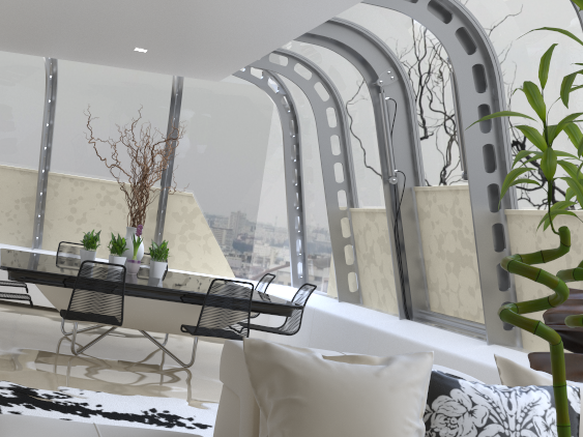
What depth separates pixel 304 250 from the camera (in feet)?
38.4

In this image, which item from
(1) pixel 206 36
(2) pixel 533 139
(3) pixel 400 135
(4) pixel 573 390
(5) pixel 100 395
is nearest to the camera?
(2) pixel 533 139

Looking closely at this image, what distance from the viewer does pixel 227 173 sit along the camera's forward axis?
1151 cm

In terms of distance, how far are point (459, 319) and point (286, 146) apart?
13.5 ft

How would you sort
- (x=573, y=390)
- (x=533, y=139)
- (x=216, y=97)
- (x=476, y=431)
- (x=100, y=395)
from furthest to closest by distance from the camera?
(x=216, y=97) > (x=100, y=395) > (x=573, y=390) > (x=476, y=431) > (x=533, y=139)

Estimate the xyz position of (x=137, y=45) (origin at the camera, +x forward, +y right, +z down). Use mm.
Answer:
(8569, -1453, -1636)

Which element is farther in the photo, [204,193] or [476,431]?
[204,193]

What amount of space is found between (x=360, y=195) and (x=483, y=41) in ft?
10.2

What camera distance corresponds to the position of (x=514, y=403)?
9.53 ft

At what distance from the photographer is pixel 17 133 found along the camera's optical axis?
11.3 meters

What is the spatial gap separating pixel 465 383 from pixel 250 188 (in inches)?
343

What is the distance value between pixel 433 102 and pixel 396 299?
2139mm

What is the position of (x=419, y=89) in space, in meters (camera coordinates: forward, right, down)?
(8.13, 1.10, -1.12)

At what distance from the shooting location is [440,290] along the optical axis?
26.8ft

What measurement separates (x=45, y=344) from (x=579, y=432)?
6203 mm

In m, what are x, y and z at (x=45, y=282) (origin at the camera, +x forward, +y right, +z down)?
(7.01, -1.92, 0.50)

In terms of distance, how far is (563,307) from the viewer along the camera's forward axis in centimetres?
465

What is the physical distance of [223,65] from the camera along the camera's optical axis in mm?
9053

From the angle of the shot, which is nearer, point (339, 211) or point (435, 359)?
point (435, 359)

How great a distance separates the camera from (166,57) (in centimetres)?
900

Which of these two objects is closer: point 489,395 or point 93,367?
point 489,395

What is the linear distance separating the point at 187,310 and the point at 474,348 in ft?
7.70

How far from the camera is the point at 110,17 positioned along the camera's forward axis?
7.54 m
